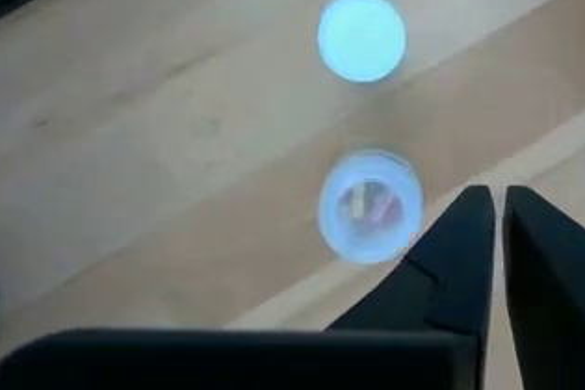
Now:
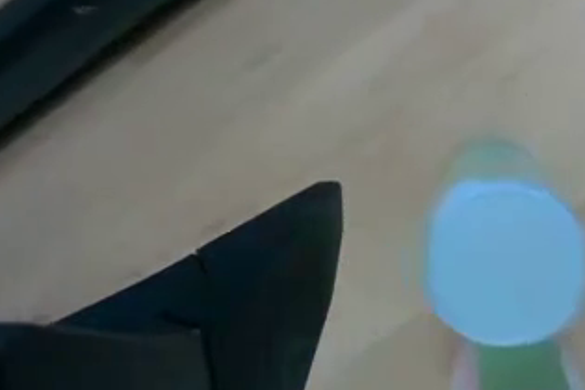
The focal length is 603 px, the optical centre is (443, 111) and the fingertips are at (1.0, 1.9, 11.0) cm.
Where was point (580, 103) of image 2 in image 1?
[432, 2]
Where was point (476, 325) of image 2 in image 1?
[347, 68]
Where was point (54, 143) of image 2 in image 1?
[70, 1]
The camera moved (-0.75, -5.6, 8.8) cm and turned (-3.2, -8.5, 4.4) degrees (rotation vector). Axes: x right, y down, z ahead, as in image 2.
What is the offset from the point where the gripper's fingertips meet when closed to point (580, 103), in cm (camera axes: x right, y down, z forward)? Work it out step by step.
Same point in image 1: (432, 2)
Lens distortion: small
With the camera's turn undone = (432, 2) rotated by (3.2, 8.5, -4.4) degrees = (512, -36)
Disparity in y = -36 - 103 = -139 px
Pixels from centre = -36 - 111 = -147 px
Depth = (focal length · move down - pixels from centre · move ahead) / disparity = (603 · (-5.6) - (-147) · 8.8) / (-139) = (-3376.8 - (-1293.6)) / (-139) = -2083.2 / (-139) = 15.0 cm
Right of the camera = (x - centre x) · depth / focal length = (580 - 443) · 15.0 / 603 = 3.4 cm
Down from the camera = (y - centre y) · depth / focal length = (103 - 111) · 15.0 / 603 = -0.2 cm
Offset = (right, down, depth) - fingertips = (3.4, -0.2, 15.0) - (1.0, 1.9, 11.0) = (2.4, -2.1, 4.0) cm
Would the fingertips close on that exact spot? no
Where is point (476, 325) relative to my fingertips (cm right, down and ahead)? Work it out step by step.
Same point in image 1: (347, 68)
Lens distortion: small
With the camera's turn undone = (347, 68) rotated by (3.2, 8.5, -4.4) degrees = (433, 39)
Disparity in y = 39 - 325 = -286 px
Pixels from centre = 39 - 111 = -72 px
Depth = (focal length · move down - pixels from centre · move ahead) / disparity = (603 · (-5.6) - (-72) · 8.8) / (-286) = (-3376.8 - (-633.6)) / (-286) = -2743.2 / (-286) = 9.6 cm
Right of the camera = (x - centre x) · depth / focal length = (476 - 443) · 9.6 / 603 = 0.5 cm
Down from the camera = (y - centre y) · depth / focal length = (325 - 111) · 9.6 / 603 = 3.4 cm
Offset = (right, down, depth) - fingertips = (0.5, 3.4, 9.6) - (1.0, 1.9, 11.0) = (-0.5, 1.5, -1.4) cm
Would the fingertips close on that exact spot? yes
